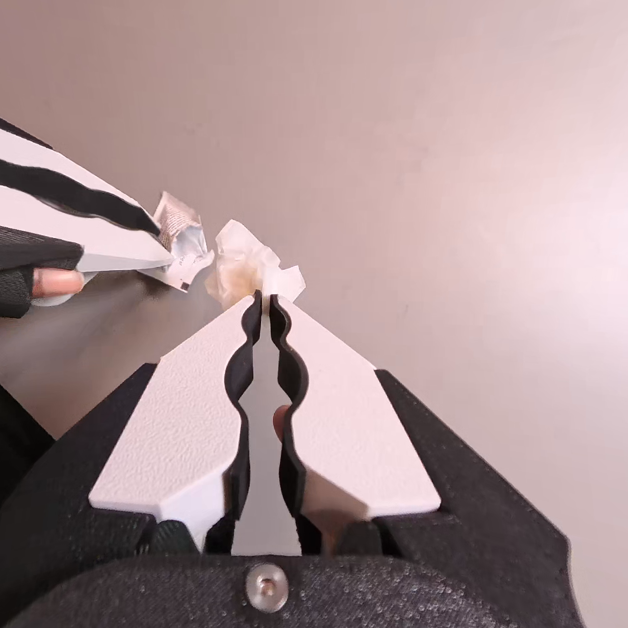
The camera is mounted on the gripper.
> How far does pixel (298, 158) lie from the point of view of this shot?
About 0.229 m
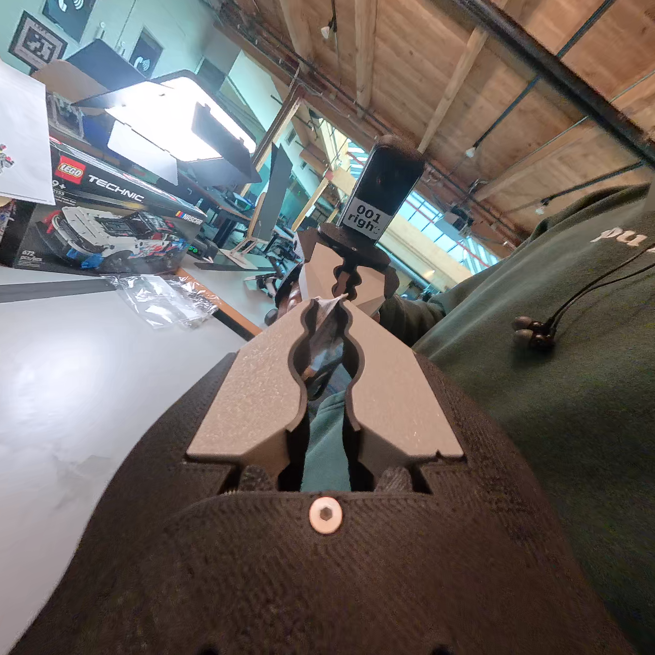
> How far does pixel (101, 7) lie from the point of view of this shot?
About 3.597 m
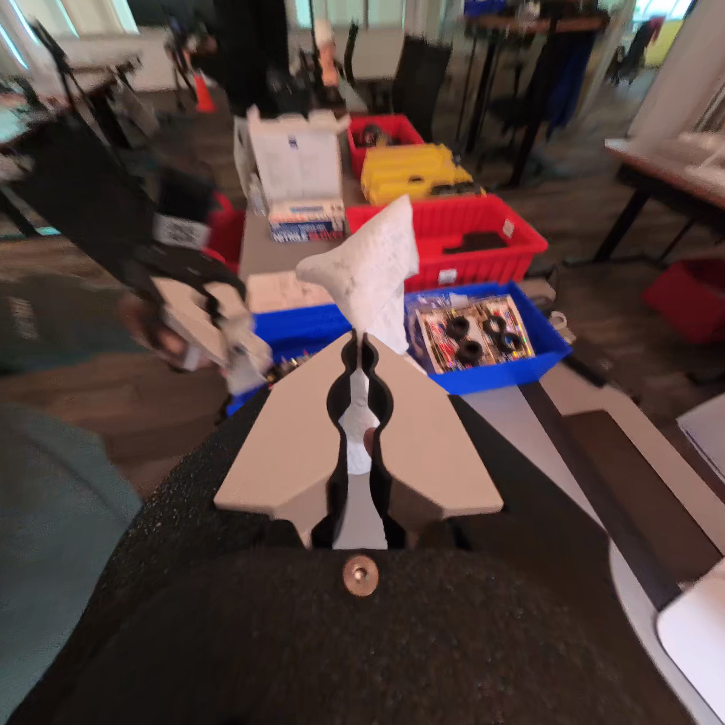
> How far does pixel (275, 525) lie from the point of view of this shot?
About 0.060 m
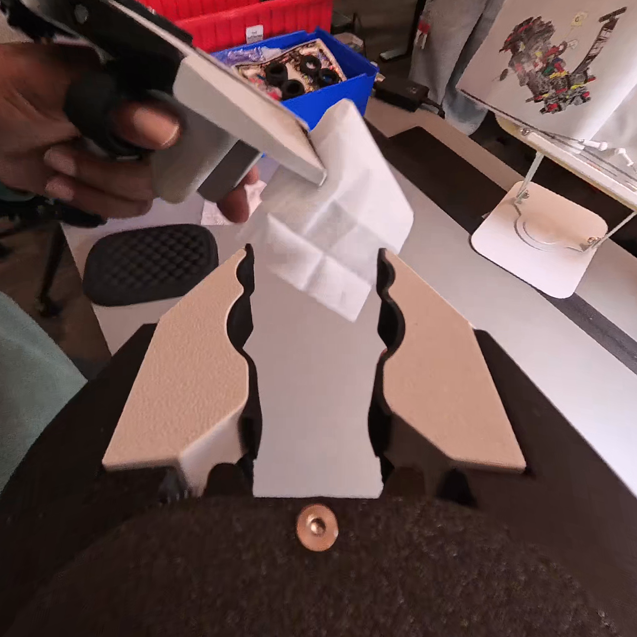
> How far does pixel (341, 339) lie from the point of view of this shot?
About 0.481 m
